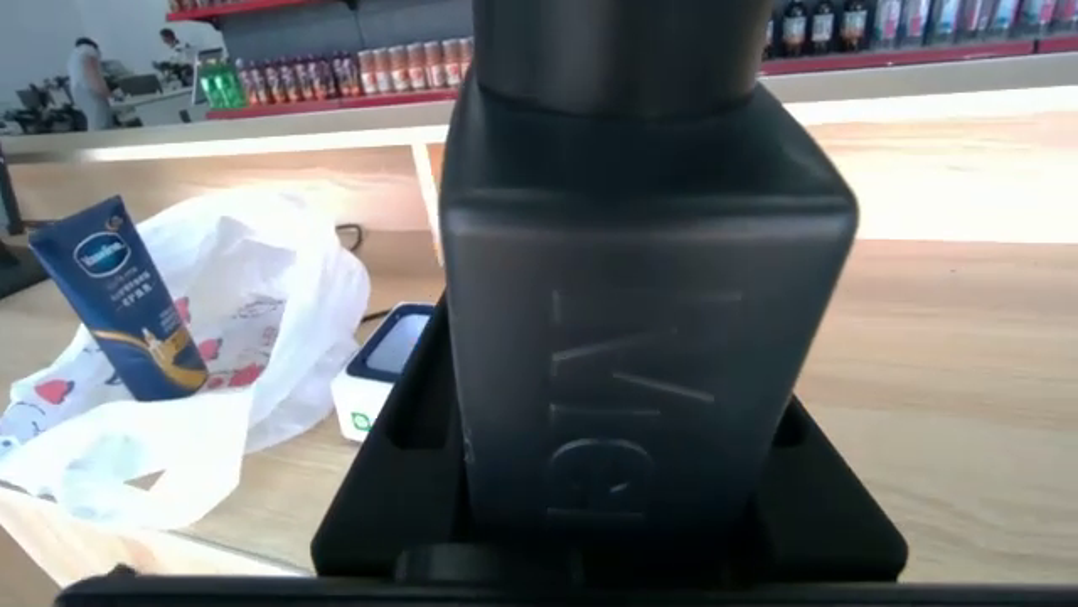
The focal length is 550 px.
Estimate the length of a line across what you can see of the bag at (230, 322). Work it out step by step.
True size ≈ 27.0 cm
Edges: (76, 516), (318, 213)
Size in pixels = √((318 - 76)² + (516 - 213)²) = 388 px
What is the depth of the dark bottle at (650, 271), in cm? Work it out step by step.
True size ≈ 3.7 cm
Edges: (447, 271), (839, 271)
Size in pixels = 839 - 447 = 392 px
Distance from the camera = focal length · true size / size in pixels = 550 · 3.7 / 392 = 5.2 cm
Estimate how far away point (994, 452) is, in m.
0.32
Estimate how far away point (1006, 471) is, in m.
0.30
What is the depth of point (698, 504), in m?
0.07
